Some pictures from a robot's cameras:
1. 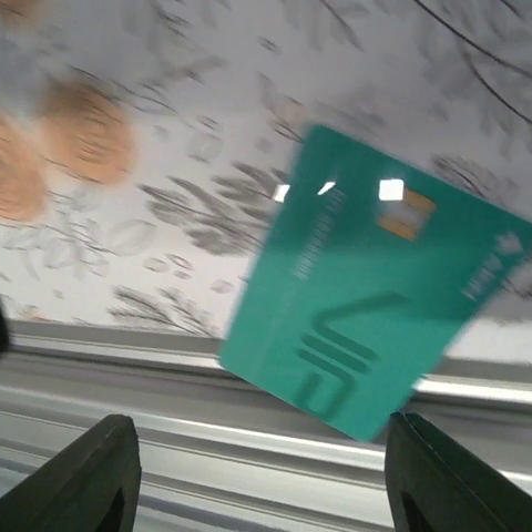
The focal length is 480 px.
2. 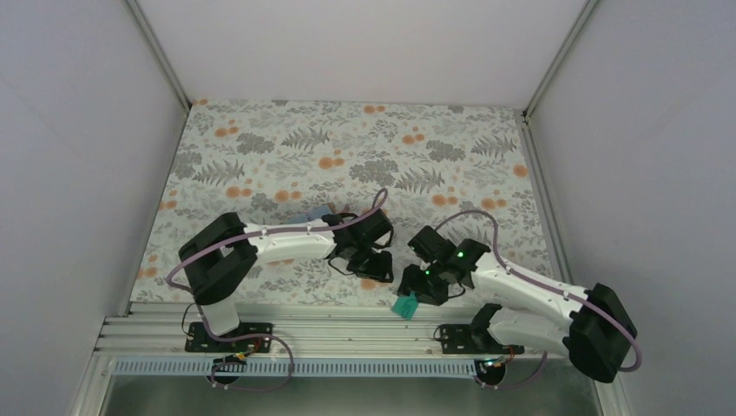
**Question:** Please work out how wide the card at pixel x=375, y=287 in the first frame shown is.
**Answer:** I'd estimate 5.2 cm.

